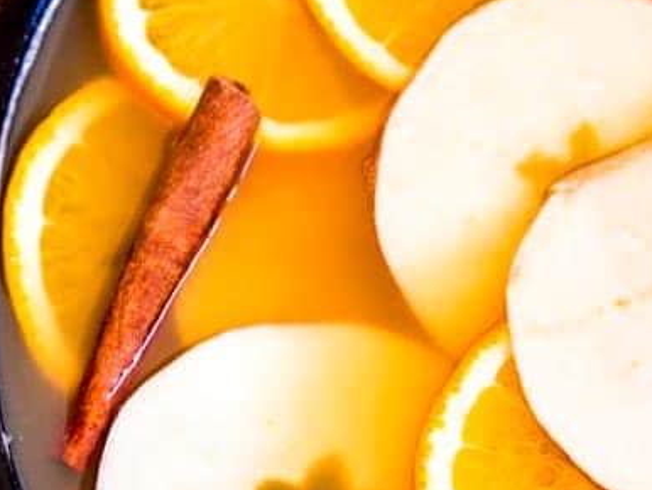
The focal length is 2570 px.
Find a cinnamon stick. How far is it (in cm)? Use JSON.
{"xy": [164, 252], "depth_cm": 47.9}
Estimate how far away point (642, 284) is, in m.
0.468
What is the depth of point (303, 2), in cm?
50.3
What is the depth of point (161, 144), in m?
0.495
